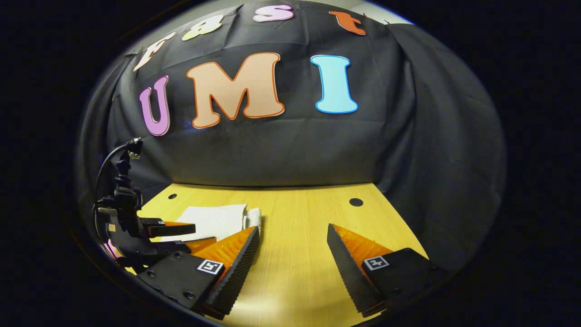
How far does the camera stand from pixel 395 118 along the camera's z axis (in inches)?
19.22

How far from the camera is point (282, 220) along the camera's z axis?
1.479 feet

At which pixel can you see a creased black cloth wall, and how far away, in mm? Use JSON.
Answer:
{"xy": [281, 150], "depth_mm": 549}

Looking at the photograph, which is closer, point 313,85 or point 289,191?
point 313,85

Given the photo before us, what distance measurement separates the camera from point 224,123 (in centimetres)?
48.8

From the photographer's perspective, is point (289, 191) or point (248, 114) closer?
point (248, 114)

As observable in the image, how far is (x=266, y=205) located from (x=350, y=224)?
12.37 inches

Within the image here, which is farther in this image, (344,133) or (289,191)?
(289,191)

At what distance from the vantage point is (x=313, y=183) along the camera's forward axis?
0.623 meters

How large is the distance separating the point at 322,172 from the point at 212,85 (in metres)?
0.586

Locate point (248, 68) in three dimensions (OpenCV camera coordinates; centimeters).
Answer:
(-15.2, -40.4, 39.1)

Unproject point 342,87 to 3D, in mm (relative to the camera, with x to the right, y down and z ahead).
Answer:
(194, -344, 449)

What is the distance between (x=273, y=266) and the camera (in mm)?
277

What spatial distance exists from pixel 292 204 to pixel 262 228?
0.549ft

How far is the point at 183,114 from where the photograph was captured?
1.437 feet

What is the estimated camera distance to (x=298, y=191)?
619 millimetres

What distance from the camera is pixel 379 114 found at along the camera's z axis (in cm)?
48.3

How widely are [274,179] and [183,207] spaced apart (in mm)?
440
